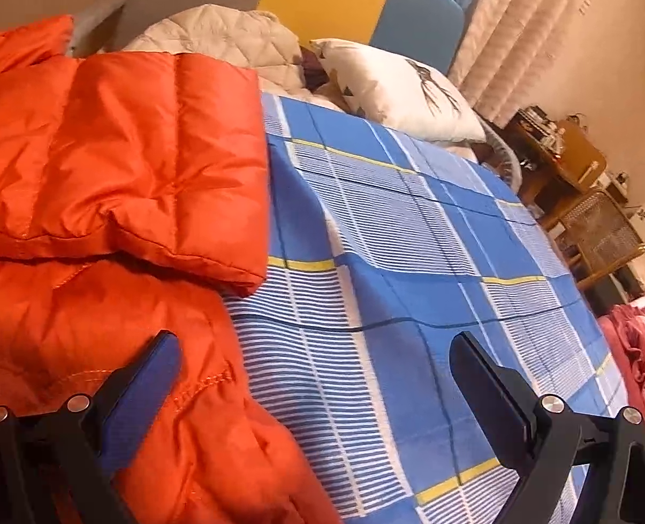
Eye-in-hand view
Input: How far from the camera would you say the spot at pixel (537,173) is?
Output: Depth: 142.7 centimetres.
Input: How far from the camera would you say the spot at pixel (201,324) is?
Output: Depth: 12.7 centimetres.
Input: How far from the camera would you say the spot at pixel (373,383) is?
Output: Depth: 17.2 centimetres.
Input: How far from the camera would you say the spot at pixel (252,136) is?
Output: Depth: 17.7 centimetres.
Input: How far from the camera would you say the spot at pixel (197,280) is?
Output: Depth: 14.6 centimetres.
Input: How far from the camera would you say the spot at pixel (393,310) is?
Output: Depth: 20.9 centimetres.
